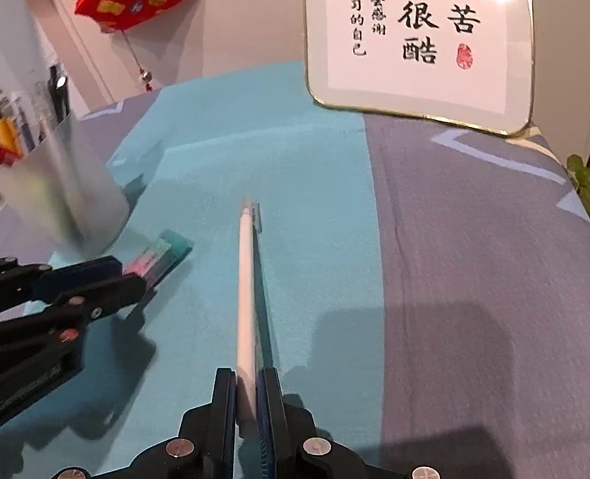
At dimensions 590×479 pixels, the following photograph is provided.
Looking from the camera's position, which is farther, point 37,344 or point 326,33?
point 326,33

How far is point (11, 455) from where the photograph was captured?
0.421 ft

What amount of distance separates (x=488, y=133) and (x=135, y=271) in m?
0.276

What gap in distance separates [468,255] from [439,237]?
0.020m

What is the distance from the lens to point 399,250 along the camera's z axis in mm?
188

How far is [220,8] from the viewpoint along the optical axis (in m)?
0.532

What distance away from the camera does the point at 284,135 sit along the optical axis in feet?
0.935

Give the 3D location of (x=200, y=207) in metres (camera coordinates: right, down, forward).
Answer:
(-0.066, -0.024, 0.243)

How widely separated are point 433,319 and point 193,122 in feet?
0.968

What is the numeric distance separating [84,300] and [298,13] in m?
0.583

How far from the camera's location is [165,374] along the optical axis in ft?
0.520

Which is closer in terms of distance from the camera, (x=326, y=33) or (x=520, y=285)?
(x=520, y=285)

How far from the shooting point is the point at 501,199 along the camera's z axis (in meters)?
0.200

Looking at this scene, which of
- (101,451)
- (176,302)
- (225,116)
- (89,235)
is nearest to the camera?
(101,451)

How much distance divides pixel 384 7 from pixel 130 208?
26.8cm

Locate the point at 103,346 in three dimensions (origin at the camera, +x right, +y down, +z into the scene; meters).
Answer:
(-0.110, 0.060, 0.175)

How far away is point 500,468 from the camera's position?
0.338ft

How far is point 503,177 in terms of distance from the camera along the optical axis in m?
0.212

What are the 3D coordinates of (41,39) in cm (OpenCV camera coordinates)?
(-48.8, -43.9, 50.4)

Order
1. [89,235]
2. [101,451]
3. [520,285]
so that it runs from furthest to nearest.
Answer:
[89,235]
[520,285]
[101,451]

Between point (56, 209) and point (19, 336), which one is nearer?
point (19, 336)

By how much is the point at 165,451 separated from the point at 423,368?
11.5 cm

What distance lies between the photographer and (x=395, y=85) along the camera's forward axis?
26.7 centimetres
